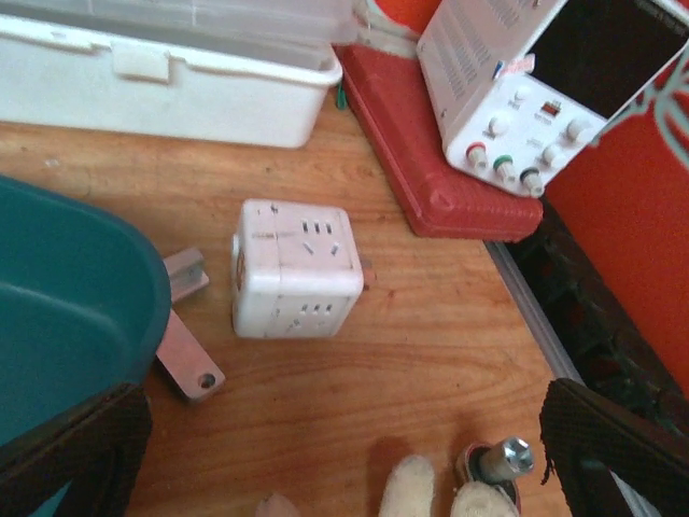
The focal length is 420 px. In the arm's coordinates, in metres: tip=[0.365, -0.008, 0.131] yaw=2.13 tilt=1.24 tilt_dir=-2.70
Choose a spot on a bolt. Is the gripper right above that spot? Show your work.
Bolt: at (504, 461)
Spot straight below the gripper: (269, 499)
Error right in the image ~ 0.106 m
Error up in the image ~ 0.021 m
Image right, in the arm's axes = (cos(yaw), sin(yaw)) = (cos(2.13), sin(2.13)) = (-0.531, 0.848)
Image up, in the arm's axes = (-sin(yaw), cos(yaw)) = (-0.848, -0.531)
Move = error right * image right + error up * image up = 0.106 * (-0.531, 0.848) + 0.021 * (-0.848, -0.531) = (-0.074, 0.079) m
New position = tip + move = (0.365, -0.008) + (-0.074, 0.079) = (0.291, 0.071) m
Distance to move = sqrt((-0.074)**2 + 0.079**2) = 0.108 m
Lined up (within 0.02 m)? 0.108 >= 0.02, so no
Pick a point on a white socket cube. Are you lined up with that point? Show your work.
White socket cube: at (293, 269)
Spot straight below the gripper: (269, 499)
Error right in the image ~ -0.006 m (measured parallel to the ground, though from here the point appears right of the landing spot)
Error up in the image ~ 0.086 m
Image right, in the arm's axes = (cos(yaw), sin(yaw)) = (cos(2.13), sin(2.13)) = (-0.531, 0.848)
Image up, in the arm's axes = (-sin(yaw), cos(yaw)) = (-0.848, -0.531)
Move = error right * image right + error up * image up = -0.006 * (-0.531, 0.848) + 0.086 * (-0.848, -0.531) = (-0.070, -0.051) m
New position = tip + move = (0.365, -0.008) + (-0.070, -0.051) = (0.295, -0.059) m
Distance to move = sqrt((-0.070)**2 + (-0.051)**2) = 0.087 m
Lined up (within 0.02 m)? 0.087 >= 0.02, so no
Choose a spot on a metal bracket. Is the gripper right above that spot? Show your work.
Metal bracket: at (183, 345)
Spot straight below the gripper: (269, 499)
Error right in the image ~ -0.049 m
Error up in the image ~ 0.066 m
Image right, in the arm's axes = (cos(yaw), sin(yaw)) = (cos(2.13), sin(2.13)) = (-0.531, 0.848)
Image up, in the arm's axes = (-sin(yaw), cos(yaw)) = (-0.848, -0.531)
Move = error right * image right + error up * image up = -0.049 * (-0.531, 0.848) + 0.066 * (-0.848, -0.531) = (-0.030, -0.077) m
New position = tip + move = (0.365, -0.008) + (-0.030, -0.077) = (0.335, -0.085) m
Distance to move = sqrt((-0.030)**2 + (-0.077)**2) = 0.083 m
Lined up (within 0.02 m)? 0.083 >= 0.02, so no
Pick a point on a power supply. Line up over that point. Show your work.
Power supply: at (517, 86)
Spot straight below the gripper: (269, 499)
Error right in the image ~ 0.114 m
Error up in the image ~ 0.222 m
Image right, in the arm's axes = (cos(yaw), sin(yaw)) = (cos(2.13), sin(2.13)) = (-0.531, 0.848)
Image up, in the arm's axes = (-sin(yaw), cos(yaw)) = (-0.848, -0.531)
Move = error right * image right + error up * image up = 0.114 * (-0.531, 0.848) + 0.222 * (-0.848, -0.531) = (-0.249, -0.021) m
New position = tip + move = (0.365, -0.008) + (-0.249, -0.021) = (0.116, -0.029) m
Distance to move = sqrt((-0.249)**2 + (-0.021)**2) = 0.250 m
Lined up to begin with (within 0.02 m)? 0.250 >= 0.02, so no
